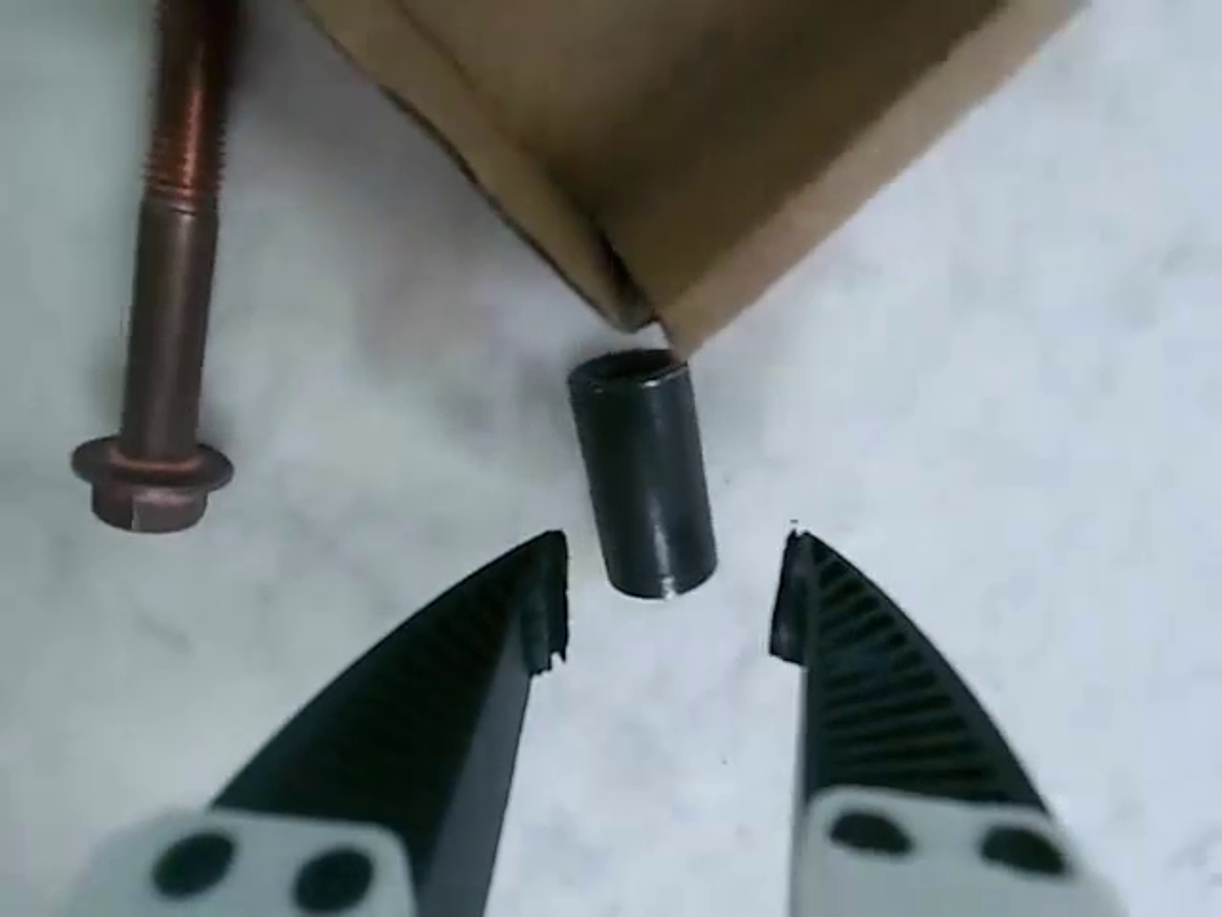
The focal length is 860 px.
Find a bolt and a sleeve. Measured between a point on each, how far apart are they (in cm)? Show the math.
Bolt: at (168, 251), depth ≈ 12.4 cm
Sleeve: at (644, 469), depth ≈ 13.2 cm
Gap across the image ≈ 7.5 cm
Depth gap = 13.2 - 12.4 = 0.8 cm
Distance = √(gap across the image² + depth gap²) = √(7.5² + 0.8²) = 7.5 cm
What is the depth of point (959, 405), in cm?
14.5
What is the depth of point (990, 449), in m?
0.148
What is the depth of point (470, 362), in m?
0.137
